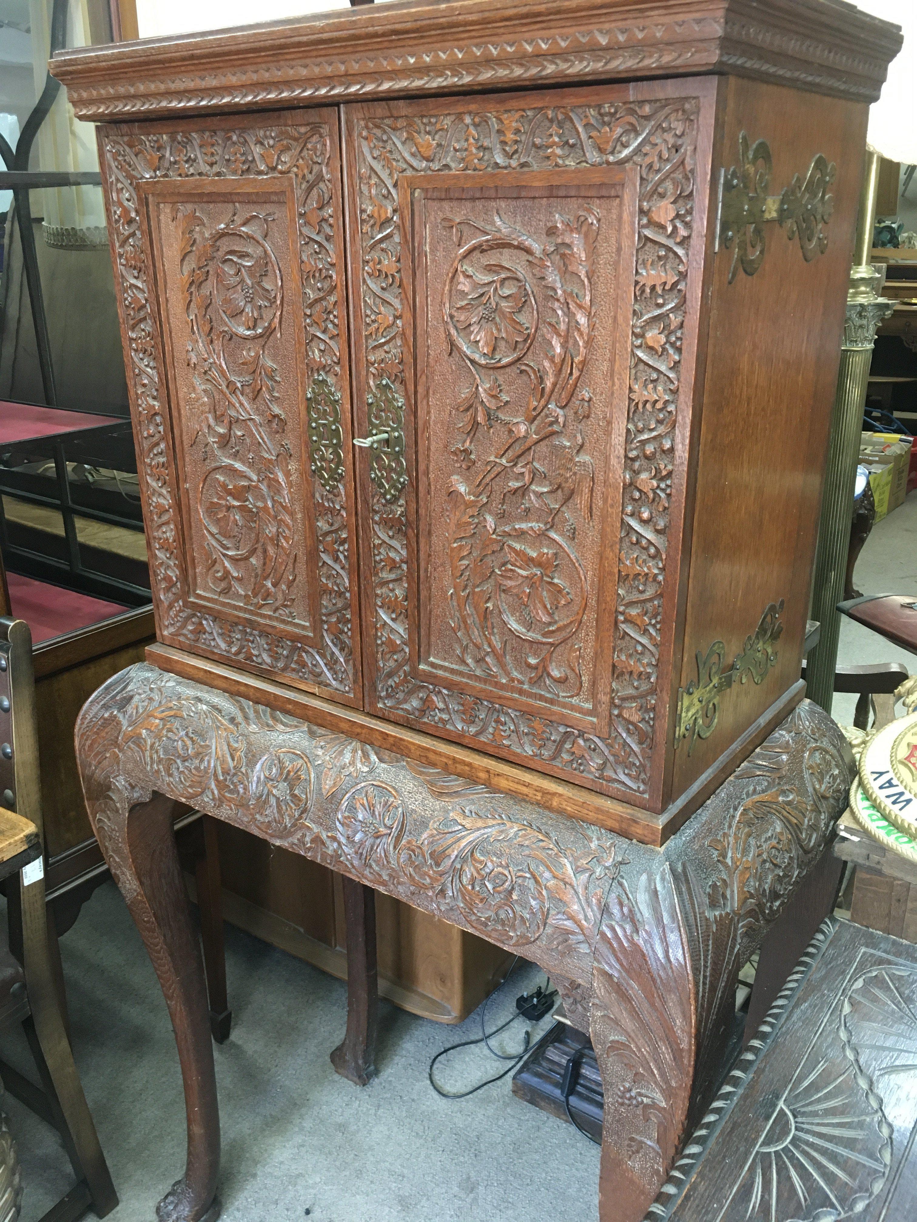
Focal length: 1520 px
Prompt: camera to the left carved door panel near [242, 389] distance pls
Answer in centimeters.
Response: Somewhere near 173.2 cm.

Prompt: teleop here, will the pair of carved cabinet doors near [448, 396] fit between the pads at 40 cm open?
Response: No.

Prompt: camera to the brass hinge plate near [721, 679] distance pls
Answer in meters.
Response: Estimated at 1.572 m.

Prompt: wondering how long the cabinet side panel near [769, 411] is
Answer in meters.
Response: About 0.715 m, I think.

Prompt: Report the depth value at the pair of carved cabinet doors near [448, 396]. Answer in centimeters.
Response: About 154.4 cm.

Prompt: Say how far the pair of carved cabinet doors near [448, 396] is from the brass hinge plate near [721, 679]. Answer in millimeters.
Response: 405 mm or so.

